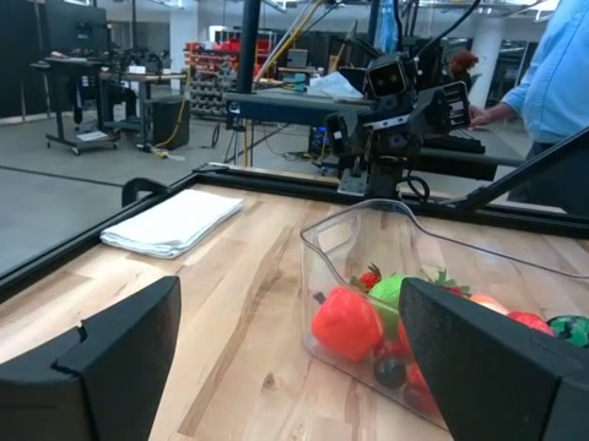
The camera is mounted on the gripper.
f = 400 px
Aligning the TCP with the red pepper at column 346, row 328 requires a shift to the right.
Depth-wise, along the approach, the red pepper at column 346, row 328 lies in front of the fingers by 0.193 meters.
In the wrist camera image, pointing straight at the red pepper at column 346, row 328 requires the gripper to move down.
